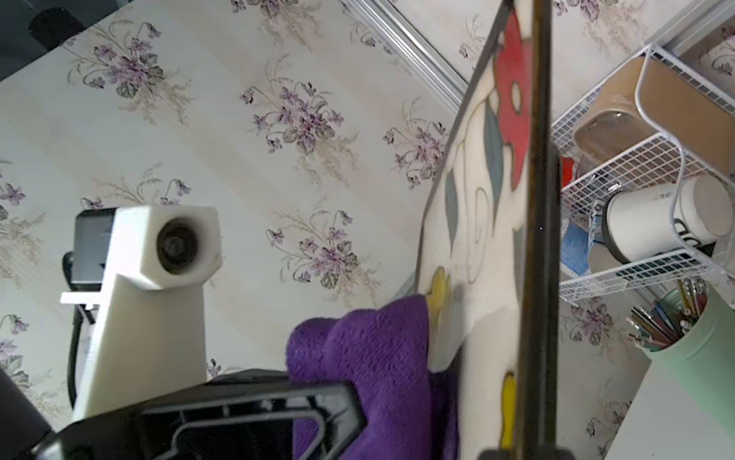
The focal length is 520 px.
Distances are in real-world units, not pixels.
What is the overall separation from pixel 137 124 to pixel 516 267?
2.569 ft

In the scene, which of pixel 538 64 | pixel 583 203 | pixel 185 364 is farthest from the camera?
pixel 583 203

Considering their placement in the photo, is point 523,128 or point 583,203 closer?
point 523,128

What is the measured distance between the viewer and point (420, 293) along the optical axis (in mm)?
196

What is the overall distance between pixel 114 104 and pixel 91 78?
1.62 inches

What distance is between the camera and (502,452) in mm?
91

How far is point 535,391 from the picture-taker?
8.3 centimetres

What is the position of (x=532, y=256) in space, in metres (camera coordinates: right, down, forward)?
(0.030, 0.005, 0.090)

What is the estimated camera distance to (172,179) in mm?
795

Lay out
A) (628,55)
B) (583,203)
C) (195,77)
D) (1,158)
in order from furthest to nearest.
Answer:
(195,77) → (1,158) → (583,203) → (628,55)

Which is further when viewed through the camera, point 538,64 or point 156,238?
point 156,238

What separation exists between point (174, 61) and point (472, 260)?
775 mm

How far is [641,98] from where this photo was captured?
44.8 cm

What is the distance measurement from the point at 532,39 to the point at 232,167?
2.423ft

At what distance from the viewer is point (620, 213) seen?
518 millimetres

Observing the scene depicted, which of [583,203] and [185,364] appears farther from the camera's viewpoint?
[583,203]

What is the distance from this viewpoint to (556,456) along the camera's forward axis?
0.082 meters

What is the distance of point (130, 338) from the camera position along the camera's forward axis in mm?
235

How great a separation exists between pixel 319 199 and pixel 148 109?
0.810 ft

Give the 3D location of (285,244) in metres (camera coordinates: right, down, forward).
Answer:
(-0.103, 0.016, 0.806)

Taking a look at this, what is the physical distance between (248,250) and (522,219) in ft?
2.373

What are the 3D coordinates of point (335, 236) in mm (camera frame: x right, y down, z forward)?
(-36, 7, 817)

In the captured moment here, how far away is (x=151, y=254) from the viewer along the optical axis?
0.757ft
